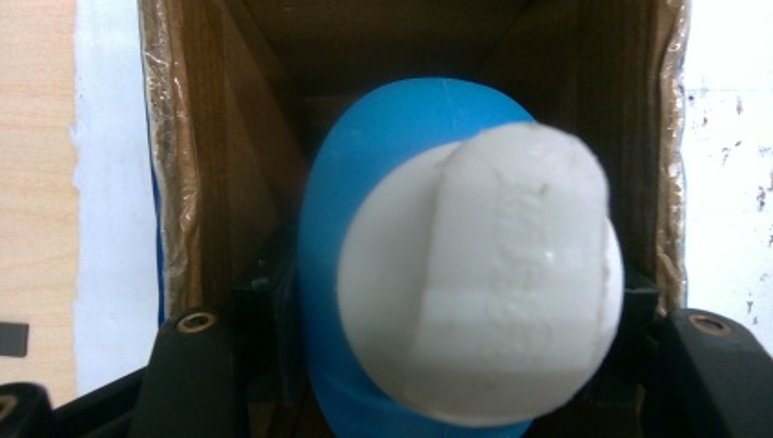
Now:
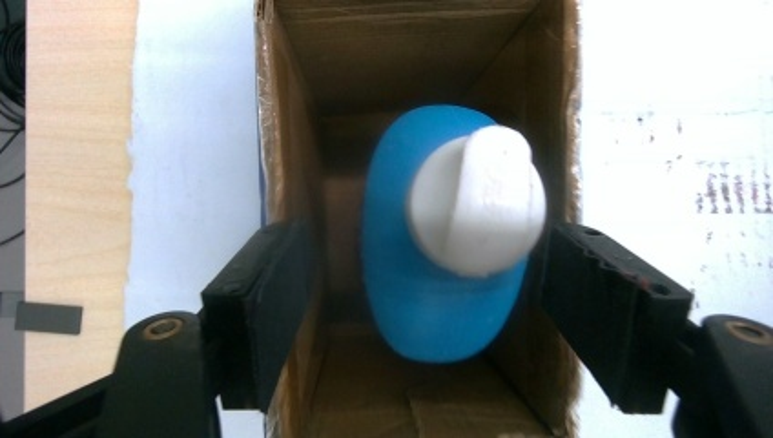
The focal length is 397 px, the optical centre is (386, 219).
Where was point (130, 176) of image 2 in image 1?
[77, 170]
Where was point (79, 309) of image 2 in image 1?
[25, 327]
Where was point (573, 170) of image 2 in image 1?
[671, 171]
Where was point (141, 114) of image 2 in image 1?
[87, 95]
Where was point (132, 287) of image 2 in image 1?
[83, 302]
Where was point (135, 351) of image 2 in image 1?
on the gripper
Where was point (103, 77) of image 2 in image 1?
[42, 51]
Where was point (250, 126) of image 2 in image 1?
hidden
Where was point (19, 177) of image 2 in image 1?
hidden
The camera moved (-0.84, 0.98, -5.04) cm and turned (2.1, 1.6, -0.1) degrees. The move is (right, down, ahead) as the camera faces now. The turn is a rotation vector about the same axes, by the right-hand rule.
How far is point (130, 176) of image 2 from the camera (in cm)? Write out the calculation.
Match in image 1: (77, 170)
Lens distortion: small
With the camera's turn undone = (77, 170) rotated by (-2.1, -1.6, 0.1) degrees = (60, 183)
Disparity in x = 60 - 130 = -70 px
Pixels from centre = 60 - 386 = -326 px
Depth = (focal length * move right - pixels from centre * move ahead) / disparity = (397 * (-0.84) - (-326) * (-5.04)) / (-70) = (-333.48 - 1643.04) / (-70) = -1976.52 / (-70) = 28.2 cm
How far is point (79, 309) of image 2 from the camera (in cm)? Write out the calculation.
Match in image 1: (25, 327)
Lens distortion: small
With the camera's turn undone = (25, 327) rotated by (-2.1, -1.6, 0.1) degrees = (0, 345)
Disparity in x = 0 - 79 = -79 px
Pixels from centre = 0 - 386 = -386 px
Depth = (focal length * move right - pixels from centre * move ahead) / disparity = (397 * (-0.84) - (-386) * (-5.04)) / (-79) = (-333.48 - 1945.44) / (-79) = -2278.92 / (-79) = 28.8 cm
